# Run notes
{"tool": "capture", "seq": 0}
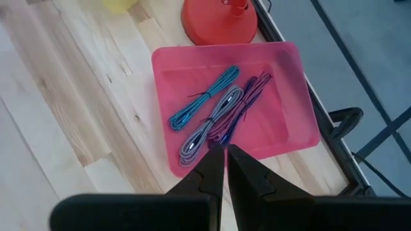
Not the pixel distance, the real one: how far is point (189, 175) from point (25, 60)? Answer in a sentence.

The real-world distance between point (189, 175) and point (25, 60) is approximately 0.368 m.

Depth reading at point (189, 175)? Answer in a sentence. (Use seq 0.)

Point (189, 175) appears at a camera distance of 0.071 m.

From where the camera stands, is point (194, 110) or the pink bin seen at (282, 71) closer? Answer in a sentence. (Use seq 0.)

Of point (194, 110) and the pink bin seen at (282, 71), the camera is closer to point (194, 110).

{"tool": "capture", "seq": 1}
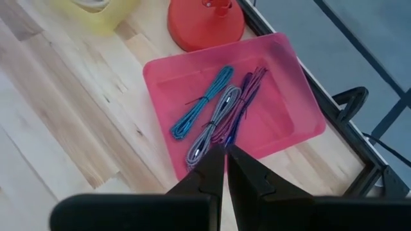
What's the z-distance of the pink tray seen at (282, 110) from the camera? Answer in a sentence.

The z-distance from the camera to the pink tray seen at (282, 110) is 0.400 m.

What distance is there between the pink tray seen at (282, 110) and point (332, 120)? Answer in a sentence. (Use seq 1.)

Going straight from the pink tray seen at (282, 110) to point (332, 120) covers 0.106 m.

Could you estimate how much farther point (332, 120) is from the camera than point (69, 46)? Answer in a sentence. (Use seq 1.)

The camera's distance to point (332, 120) is greater than its distance to point (69, 46) by 0.061 m.

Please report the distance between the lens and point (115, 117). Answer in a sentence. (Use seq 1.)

The distance between the camera and point (115, 117) comes out to 0.337 m.

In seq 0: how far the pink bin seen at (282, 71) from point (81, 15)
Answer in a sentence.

The pink bin seen at (282, 71) and point (81, 15) are 0.370 m apart.

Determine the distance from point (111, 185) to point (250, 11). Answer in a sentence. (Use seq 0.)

Taking depth into account, point (111, 185) and point (250, 11) are 0.393 m apart.

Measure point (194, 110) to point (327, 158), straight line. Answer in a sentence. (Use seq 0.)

The vector from point (194, 110) to point (327, 158) has a length of 0.291 m.

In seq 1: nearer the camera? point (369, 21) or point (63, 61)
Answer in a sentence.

Of point (369, 21) and point (63, 61), the one in front from the camera's view is point (63, 61).

